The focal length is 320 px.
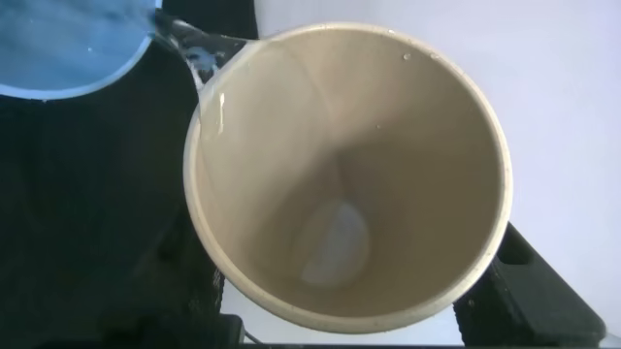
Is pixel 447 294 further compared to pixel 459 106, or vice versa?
pixel 459 106

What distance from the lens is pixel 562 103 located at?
34.9cm

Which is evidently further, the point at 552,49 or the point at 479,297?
the point at 552,49

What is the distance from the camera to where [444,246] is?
8.7 cm

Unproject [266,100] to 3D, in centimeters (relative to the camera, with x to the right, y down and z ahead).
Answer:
(-1.3, -2.4, 9.7)

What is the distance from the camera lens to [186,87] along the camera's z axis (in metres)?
0.269

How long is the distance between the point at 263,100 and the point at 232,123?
1.3cm

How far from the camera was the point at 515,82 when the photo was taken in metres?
0.348

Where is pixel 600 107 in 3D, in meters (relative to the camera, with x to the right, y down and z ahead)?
(0.326, -0.079, 0.348)

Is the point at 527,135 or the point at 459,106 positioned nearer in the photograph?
the point at 459,106

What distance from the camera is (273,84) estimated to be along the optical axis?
0.095 metres

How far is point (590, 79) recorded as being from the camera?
0.349 metres

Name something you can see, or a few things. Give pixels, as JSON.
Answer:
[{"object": "cream cup", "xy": [349, 174]}]

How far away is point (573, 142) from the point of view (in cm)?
35.0

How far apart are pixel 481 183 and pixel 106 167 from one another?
25.5 centimetres

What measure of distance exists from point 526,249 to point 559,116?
1.194 feet

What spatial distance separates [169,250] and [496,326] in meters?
0.080

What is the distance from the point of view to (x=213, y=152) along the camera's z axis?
0.087 meters
